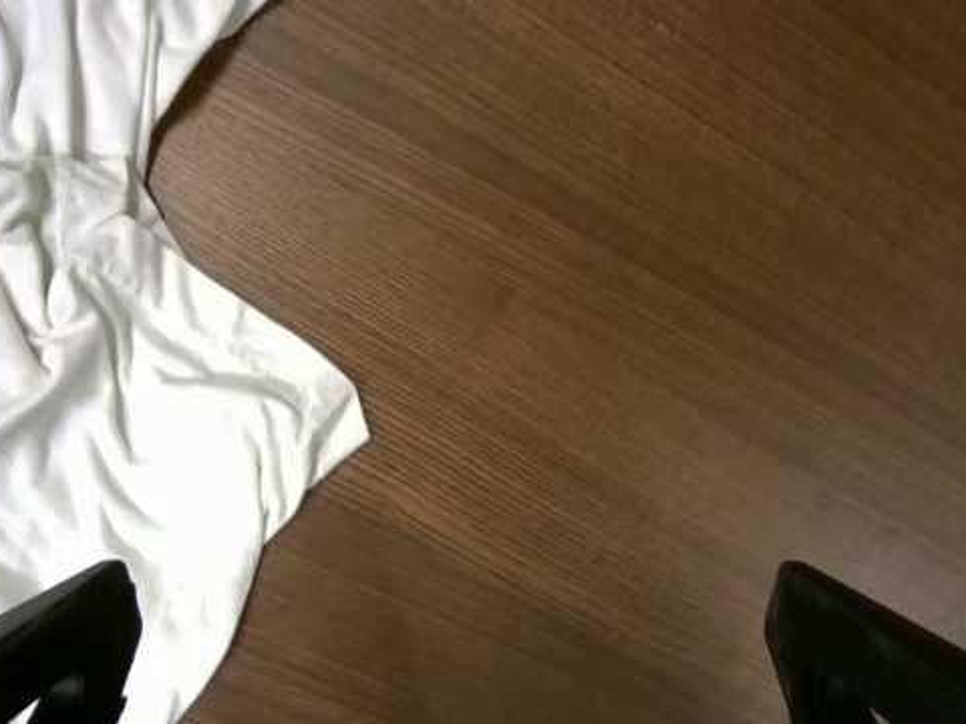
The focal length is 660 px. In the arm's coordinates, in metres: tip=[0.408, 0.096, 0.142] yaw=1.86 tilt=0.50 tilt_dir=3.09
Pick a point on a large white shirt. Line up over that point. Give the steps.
Large white shirt: at (75, 415)
Going straight down, the gripper lands at: (379, 458)
Offset right in the picture ≈ -0.102 m
Offset up in the picture ≈ 0.017 m
Picture right, in the arm's axes = (cos(yaw), sin(yaw)) = (cos(1.86), sin(1.86)) = (-0.285, 0.958)
Picture up, in the arm's axes = (-sin(yaw), cos(yaw)) = (-0.958, -0.285)
Move = offset right · picture right + offset up · picture up = -0.102 · (-0.285, 0.958) + 0.017 · (-0.958, -0.285) = (0.013, -0.103) m
Goal = tip + move = (0.408, 0.096) + (0.013, -0.103) = (0.421, -0.007) m
Distance to move = √(0.013² + (-0.103)²) = 0.104 m
Lined up before moving (within 0.02 m)? 0.104 ≥ 0.02, so no
